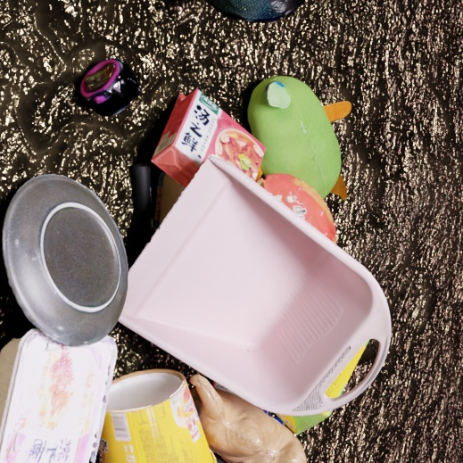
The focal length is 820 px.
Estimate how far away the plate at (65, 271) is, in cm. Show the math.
Edges: (66, 177), (66, 345)
True size: about 17.0 cm
Size in pixels = 345 - 177 = 168 px
Depth = focal length * true size / size in pixels = 820 * 17.0 / 168 = 83.0 cm
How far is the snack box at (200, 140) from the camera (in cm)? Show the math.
Edges: (174, 105), (259, 177)
True size: about 12.9 cm
Size in pixels = sqrt((259 - 174)^2 + (177 - 105)^2) = 111 px
Depth = focal length * true size / size in pixels = 820 * 12.9 / 111 = 95.3 cm
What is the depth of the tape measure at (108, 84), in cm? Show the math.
Edges: (85, 104), (131, 69)
True size: about 5.9 cm
Size in pixels = sqrt((131 - 85)^2 + (104 - 69)^2) = 58 px
Depth = focal length * true size / size in pixels = 820 * 5.9 / 58 = 83.4 cm
